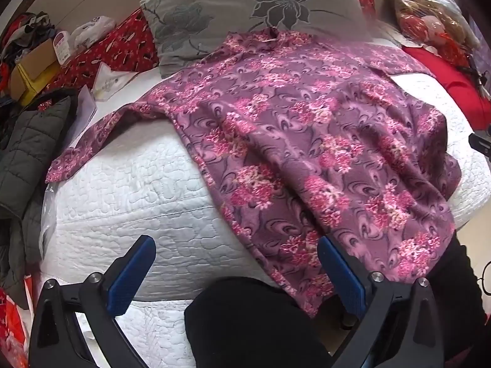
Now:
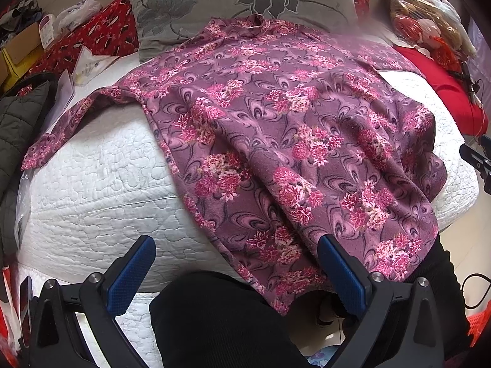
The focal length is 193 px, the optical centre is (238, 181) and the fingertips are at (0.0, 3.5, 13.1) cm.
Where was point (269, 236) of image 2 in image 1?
[301, 240]
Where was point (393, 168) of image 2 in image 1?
[411, 171]
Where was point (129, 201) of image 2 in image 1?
[165, 212]
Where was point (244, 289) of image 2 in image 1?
[274, 292]
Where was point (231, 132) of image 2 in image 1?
[264, 145]
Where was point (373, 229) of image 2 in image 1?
[395, 230]
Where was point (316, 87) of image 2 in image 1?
[336, 97]
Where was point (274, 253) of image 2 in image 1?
[306, 256]
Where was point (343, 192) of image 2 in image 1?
[367, 196]
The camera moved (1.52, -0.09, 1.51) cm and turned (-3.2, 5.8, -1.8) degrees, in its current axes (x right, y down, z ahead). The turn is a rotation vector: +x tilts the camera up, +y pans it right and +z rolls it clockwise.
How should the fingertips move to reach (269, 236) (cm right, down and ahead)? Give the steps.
Match in image 1: (301, 240)
Lens distortion: too large to triangulate
Estimated depth ≈ 18.1 cm
Right of the camera ≈ 3.0 cm
Down from the camera ≈ 5.4 cm
From the fingertips = (right, down, depth) - fingertips = (3.0, 5.4, 18.1) - (0.0, 3.5, 13.1) = (3.0, 1.9, 5.0) cm
Between the fingers? no
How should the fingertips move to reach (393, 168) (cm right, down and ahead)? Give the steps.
Match in image 1: (411, 171)
Lens distortion: too large to triangulate
Estimated depth ≈ 17.9 cm
Right of the camera ≈ 18.9 cm
Down from the camera ≈ -1.5 cm
From the fingertips = (right, down, depth) - fingertips = (18.9, -1.5, 17.9) - (0.0, 3.5, 13.1) = (18.9, -5.0, 4.8) cm
Between the fingers? no
